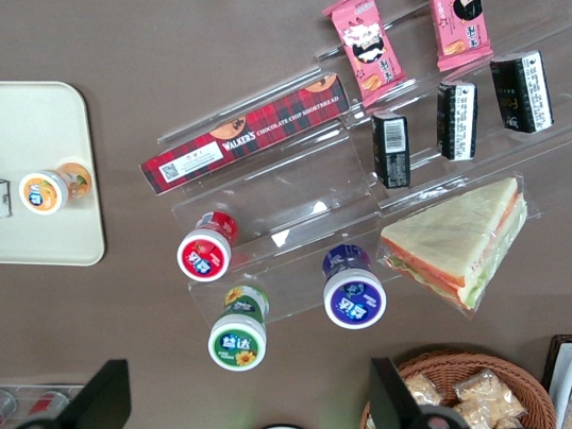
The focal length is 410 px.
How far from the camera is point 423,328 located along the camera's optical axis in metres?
0.640

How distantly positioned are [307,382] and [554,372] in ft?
1.255

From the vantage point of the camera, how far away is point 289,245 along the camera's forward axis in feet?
1.968

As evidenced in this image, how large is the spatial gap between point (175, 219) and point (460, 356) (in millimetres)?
460

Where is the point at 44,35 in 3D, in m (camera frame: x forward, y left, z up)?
(0.527, 0.315, 0.234)

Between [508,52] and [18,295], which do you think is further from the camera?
[18,295]

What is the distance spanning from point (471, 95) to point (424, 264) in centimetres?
17.1

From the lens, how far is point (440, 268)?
0.340 meters

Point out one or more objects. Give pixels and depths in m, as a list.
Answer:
- blue-lid cup [355, 297]: 0.365 m

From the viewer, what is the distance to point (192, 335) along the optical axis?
2.160 ft

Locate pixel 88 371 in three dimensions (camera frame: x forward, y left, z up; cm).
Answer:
(68.8, 33.9, -27.0)

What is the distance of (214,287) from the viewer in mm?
631

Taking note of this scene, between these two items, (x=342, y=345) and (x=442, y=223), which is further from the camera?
(x=342, y=345)

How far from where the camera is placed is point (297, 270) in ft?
2.016

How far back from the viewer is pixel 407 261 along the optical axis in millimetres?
388

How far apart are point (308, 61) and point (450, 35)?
0.168m

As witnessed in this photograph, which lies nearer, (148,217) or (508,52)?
(508,52)

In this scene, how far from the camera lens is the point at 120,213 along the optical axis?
59.8cm
